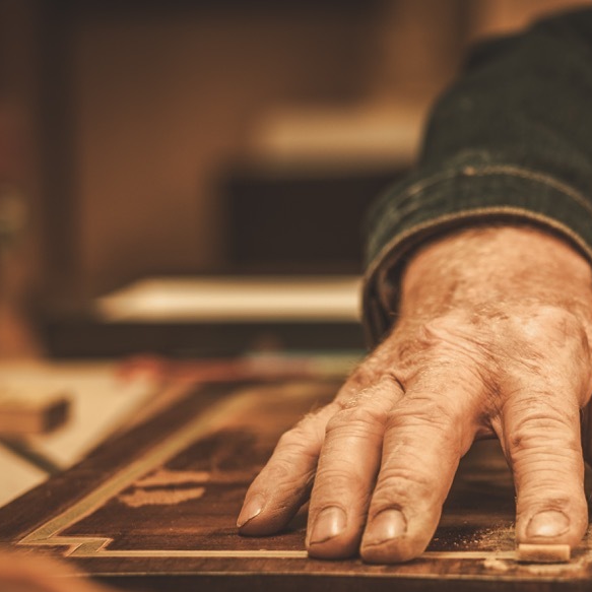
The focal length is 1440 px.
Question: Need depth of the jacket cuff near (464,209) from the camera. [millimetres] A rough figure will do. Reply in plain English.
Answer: It's 582 mm away.

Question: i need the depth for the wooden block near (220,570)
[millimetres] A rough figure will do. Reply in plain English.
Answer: Its depth is about 450 mm.

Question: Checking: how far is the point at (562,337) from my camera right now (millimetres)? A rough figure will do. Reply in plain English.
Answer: Looks like 509 mm.

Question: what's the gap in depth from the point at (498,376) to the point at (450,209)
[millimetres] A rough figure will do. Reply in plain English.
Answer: Just about 89 mm.

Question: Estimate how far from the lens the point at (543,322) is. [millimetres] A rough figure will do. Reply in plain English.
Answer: Close to 512 mm.

